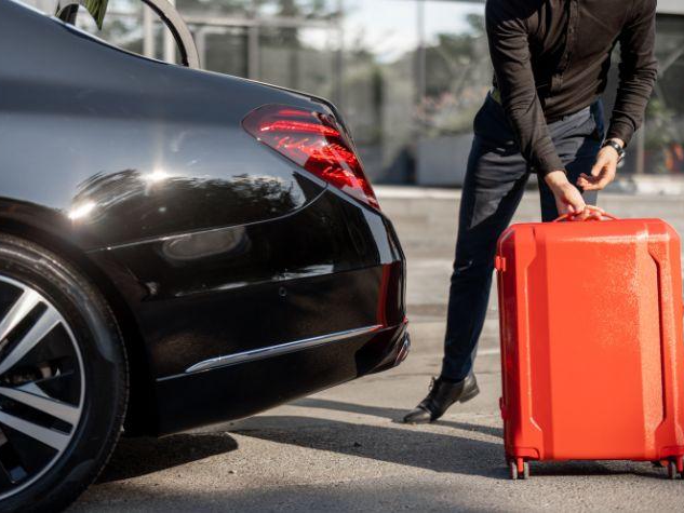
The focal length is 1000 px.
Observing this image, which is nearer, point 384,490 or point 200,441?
point 384,490

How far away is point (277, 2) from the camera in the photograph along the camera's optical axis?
15.8 meters

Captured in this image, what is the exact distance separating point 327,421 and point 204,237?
1.52 metres

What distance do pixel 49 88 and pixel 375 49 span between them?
14.2 meters

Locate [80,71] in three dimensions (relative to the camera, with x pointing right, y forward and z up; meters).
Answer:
(-0.68, 2.56, 0.48)

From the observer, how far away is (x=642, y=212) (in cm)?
1012

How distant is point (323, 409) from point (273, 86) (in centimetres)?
174

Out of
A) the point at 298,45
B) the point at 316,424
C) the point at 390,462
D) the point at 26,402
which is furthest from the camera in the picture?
the point at 298,45

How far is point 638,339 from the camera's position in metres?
2.87

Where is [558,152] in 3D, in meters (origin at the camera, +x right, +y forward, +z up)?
(0.77, 3.56, 0.37)

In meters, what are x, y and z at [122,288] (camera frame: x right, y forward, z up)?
(-0.55, 2.50, -0.08)

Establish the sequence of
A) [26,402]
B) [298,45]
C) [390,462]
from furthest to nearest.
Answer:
[298,45]
[390,462]
[26,402]

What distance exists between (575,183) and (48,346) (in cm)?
194

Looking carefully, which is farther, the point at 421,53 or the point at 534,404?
the point at 421,53

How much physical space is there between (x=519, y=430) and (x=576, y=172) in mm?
1077

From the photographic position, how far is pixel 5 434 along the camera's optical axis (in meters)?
2.50

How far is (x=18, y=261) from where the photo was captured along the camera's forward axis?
245 cm

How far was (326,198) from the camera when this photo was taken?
2.74 meters

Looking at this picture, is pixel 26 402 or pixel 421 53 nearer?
pixel 26 402

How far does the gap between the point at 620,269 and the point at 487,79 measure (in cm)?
1330

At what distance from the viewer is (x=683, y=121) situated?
15.7m

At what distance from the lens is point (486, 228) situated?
367 centimetres

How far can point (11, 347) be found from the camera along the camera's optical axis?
2.48 meters
